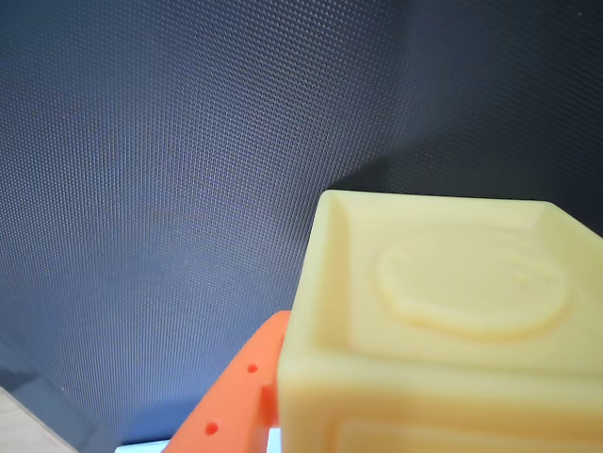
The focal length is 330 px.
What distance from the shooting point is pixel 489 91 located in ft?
0.392

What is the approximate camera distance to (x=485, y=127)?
0.413ft

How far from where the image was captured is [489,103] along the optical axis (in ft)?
0.398

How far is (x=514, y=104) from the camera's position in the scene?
12.1 centimetres

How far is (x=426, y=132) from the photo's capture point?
129 millimetres

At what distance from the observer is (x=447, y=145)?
0.131 metres

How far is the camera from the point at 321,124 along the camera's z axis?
0.433 feet
